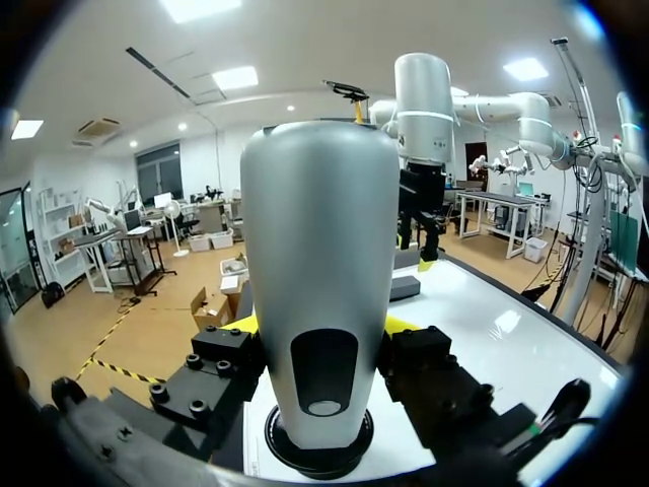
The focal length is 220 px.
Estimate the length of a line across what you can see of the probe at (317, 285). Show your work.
Real span: about 5.3 cm
Endpoints: (250, 285), (390, 285)
Span in the image = 390 - 250 = 140 px
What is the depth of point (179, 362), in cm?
103.5
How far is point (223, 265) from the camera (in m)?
2.108
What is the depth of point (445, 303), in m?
0.402
